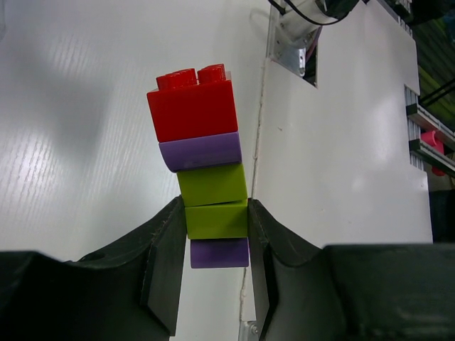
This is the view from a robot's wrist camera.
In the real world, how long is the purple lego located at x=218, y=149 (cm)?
3.1 centimeters
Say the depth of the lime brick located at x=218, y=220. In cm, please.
13.7 centimeters
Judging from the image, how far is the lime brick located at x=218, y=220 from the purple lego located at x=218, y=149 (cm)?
4.2 centimeters
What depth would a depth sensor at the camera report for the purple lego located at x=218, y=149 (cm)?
11.1 centimeters
